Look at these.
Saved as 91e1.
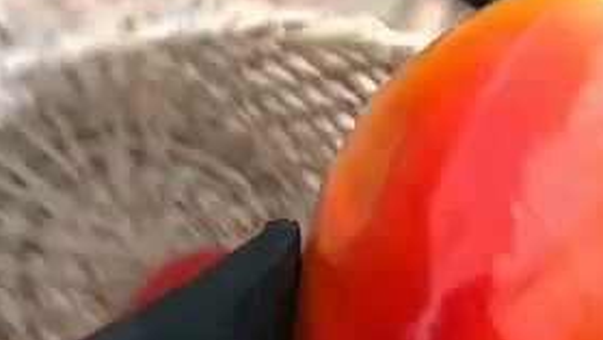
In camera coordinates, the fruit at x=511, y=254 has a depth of 3.1 in.
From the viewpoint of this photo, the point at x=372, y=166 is 3.6 in away.
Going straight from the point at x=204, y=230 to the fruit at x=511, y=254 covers 14.5 in.
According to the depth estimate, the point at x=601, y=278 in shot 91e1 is 3.1 in from the camera.
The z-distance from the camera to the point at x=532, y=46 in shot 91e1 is 3.3 in.
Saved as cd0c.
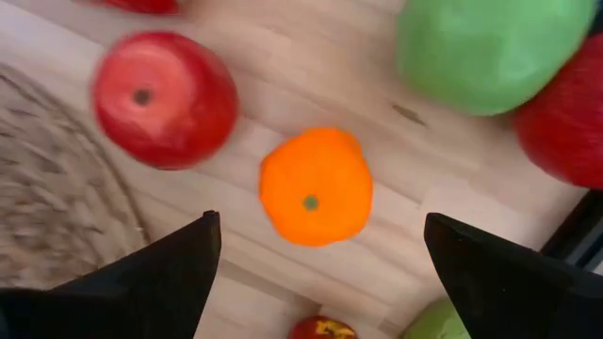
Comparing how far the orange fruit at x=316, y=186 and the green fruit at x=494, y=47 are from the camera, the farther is the orange fruit.
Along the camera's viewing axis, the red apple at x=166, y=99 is 5.9 in out.
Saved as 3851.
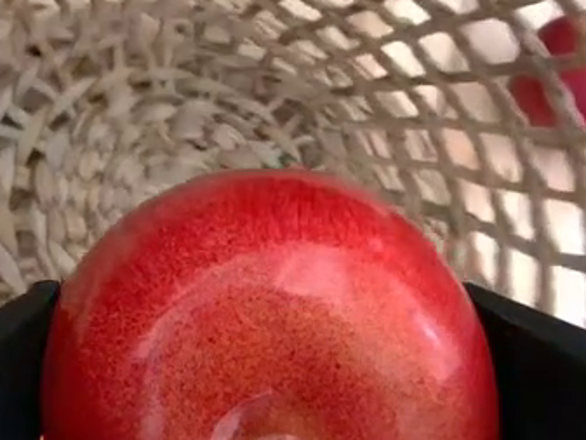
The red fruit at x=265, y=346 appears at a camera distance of 3.0 in.
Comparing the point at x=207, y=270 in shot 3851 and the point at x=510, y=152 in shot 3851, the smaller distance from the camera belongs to the point at x=207, y=270 in shot 3851.
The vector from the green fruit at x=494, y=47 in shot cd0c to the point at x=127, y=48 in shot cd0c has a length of 6.6 in.
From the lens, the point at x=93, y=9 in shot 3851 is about 10.3 in away.
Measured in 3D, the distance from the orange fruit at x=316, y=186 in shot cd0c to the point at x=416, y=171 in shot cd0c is 3.5 in.
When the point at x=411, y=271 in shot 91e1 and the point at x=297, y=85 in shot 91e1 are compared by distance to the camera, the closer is the point at x=411, y=271 in shot 91e1.
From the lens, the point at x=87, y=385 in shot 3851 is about 3.0 in away.
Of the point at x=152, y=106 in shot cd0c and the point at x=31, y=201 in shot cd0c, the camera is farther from the point at x=31, y=201 in shot cd0c.
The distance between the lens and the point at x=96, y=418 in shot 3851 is 3.0 in.
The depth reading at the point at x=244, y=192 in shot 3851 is 3.4 in.
